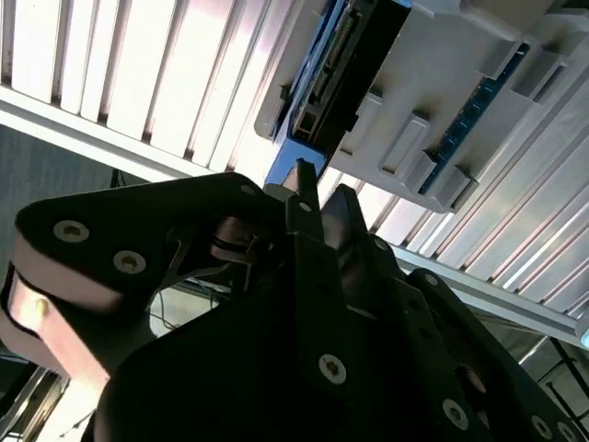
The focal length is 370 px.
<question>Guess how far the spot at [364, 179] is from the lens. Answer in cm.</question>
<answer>34.1 centimetres.</answer>
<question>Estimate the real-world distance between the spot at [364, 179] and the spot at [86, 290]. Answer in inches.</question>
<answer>11.7 inches.</answer>
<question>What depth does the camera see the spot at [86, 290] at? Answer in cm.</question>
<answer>6.6 centimetres.</answer>
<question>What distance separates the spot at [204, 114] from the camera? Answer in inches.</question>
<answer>12.5 inches.</answer>
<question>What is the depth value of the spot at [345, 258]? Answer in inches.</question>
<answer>4.9 inches.</answer>
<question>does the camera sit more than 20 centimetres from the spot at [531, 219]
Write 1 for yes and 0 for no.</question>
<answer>1</answer>
